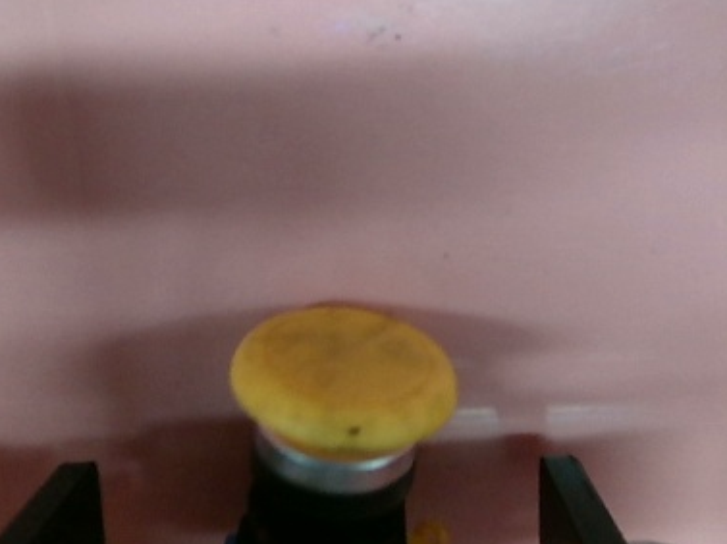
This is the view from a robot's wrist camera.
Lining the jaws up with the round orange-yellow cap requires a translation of 0.6 cm to the right and 3.3 cm up.
